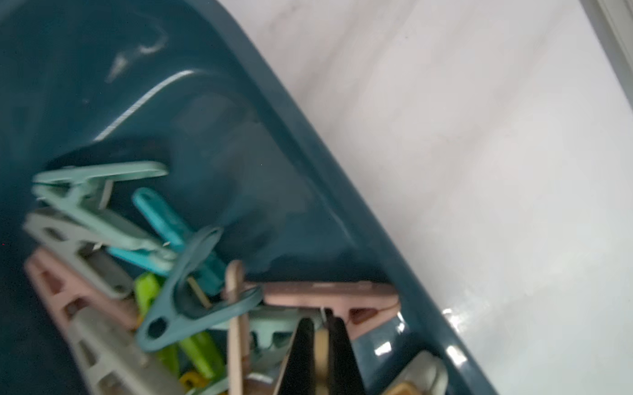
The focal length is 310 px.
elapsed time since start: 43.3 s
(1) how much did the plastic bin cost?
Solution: can't tell from a photo
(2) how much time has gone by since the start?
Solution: 43.3 seconds have gone by since the start.
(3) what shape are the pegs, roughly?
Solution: long and narrow
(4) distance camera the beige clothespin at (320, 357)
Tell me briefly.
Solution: The beige clothespin at (320, 357) appears at a camera distance of 8.8 cm.
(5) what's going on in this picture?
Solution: a dark gripper is reaching into a dark teal plastic bin holding a pile of colorful clothespins, on a pale marble-look surface.
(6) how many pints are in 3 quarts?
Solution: there are 6 pints in 3 quarts.
